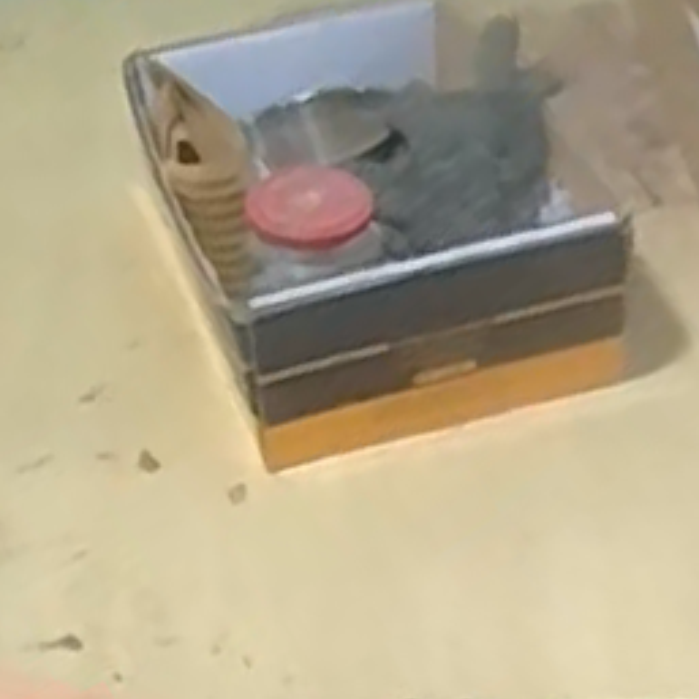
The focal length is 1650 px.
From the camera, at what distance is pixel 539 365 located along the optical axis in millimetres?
891

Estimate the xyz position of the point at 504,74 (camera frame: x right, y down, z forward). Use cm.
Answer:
(9.4, -16.6, 101.4)

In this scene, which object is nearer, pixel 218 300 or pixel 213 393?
pixel 218 300

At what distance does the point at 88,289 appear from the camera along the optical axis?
105.1 cm

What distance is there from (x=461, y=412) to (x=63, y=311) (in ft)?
0.948

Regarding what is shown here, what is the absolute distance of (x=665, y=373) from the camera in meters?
0.932

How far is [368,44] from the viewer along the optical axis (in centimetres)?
110.0

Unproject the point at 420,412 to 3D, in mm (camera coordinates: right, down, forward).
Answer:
(38, 34, 889)

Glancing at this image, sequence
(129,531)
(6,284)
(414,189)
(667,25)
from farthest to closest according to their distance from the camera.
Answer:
(667,25) > (6,284) > (414,189) > (129,531)

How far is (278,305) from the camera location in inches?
33.17

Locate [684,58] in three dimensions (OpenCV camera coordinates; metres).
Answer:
(0.251, -0.217, 1.259)

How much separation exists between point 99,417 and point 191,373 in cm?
5.9

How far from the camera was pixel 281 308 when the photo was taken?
2.766 ft

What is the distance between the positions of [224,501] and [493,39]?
35.1cm

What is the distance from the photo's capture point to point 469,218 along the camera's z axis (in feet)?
3.110

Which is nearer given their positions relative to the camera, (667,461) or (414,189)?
(667,461)

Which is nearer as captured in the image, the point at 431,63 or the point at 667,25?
the point at 431,63

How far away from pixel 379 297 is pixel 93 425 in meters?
0.199

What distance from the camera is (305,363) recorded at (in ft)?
2.782

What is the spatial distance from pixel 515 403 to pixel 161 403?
20.4 cm

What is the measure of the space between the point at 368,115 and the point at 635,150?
0.194 meters

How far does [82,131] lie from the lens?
1222mm

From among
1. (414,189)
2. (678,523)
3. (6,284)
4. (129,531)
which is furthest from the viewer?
(6,284)
